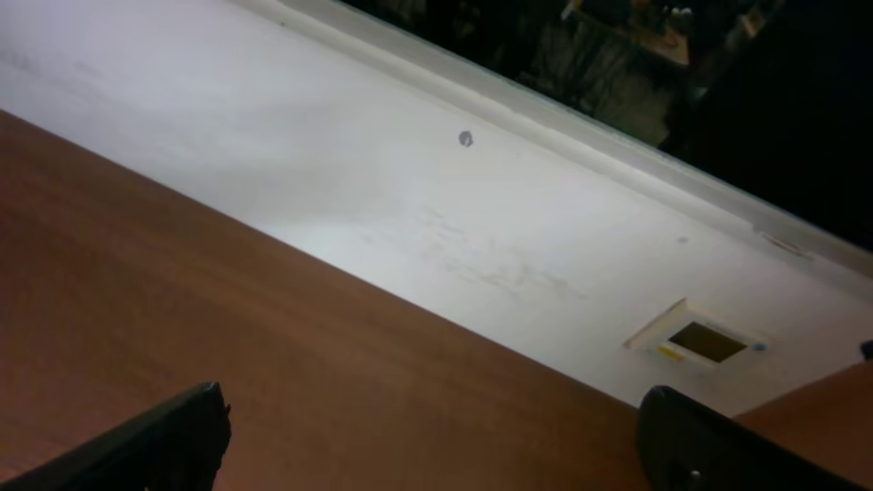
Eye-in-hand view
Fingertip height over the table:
0.522 m
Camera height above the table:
0.612 m
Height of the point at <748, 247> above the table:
0.364 m
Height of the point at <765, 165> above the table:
0.434 m
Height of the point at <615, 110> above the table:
0.416 m
